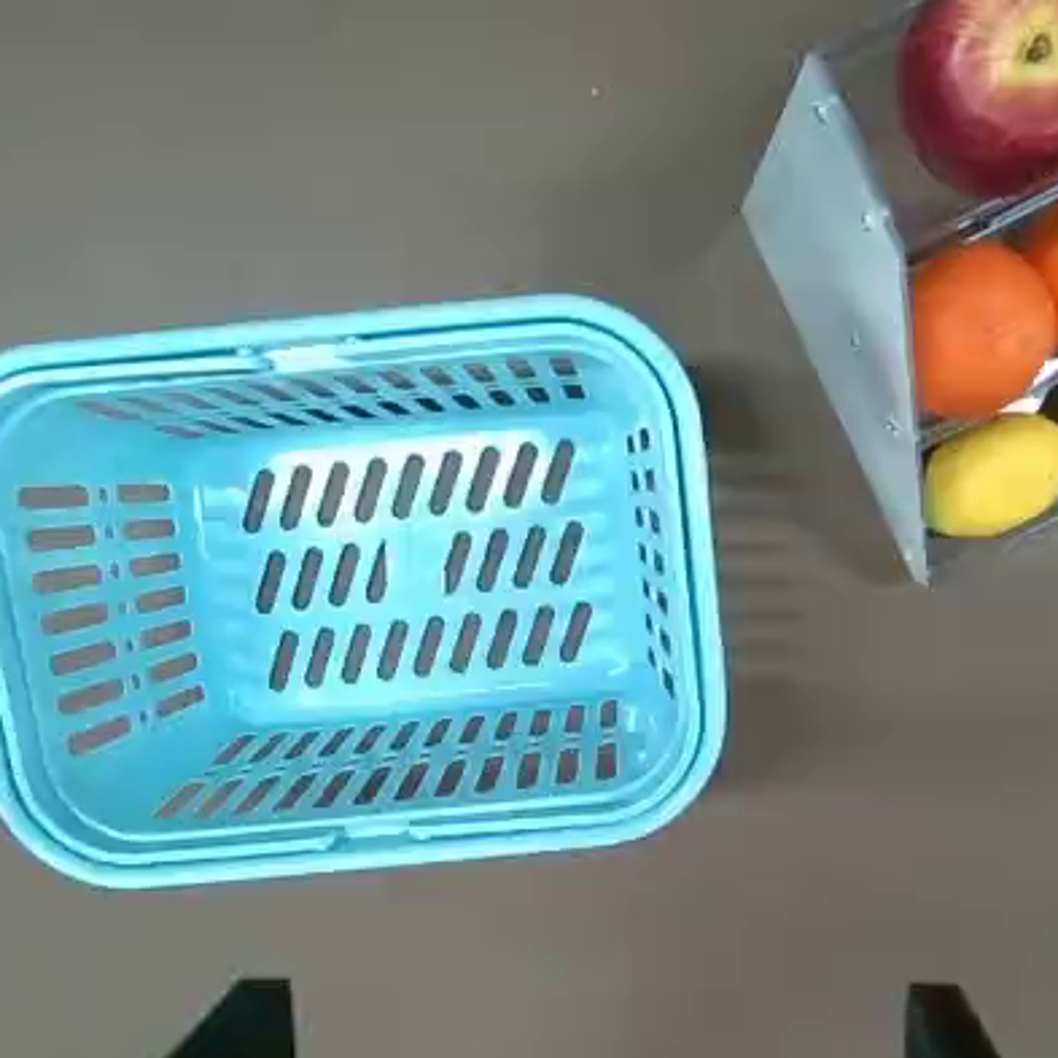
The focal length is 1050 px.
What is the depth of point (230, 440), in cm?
58.8
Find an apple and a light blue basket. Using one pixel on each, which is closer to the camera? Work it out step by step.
Apple: pixel (1008, 82), depth ≈ 34.3 cm
Light blue basket: pixel (319, 593), depth ≈ 61.5 cm
Depths: 34.3 < 61.5
Closer: apple
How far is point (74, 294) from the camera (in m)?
0.58
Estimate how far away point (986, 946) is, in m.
0.66
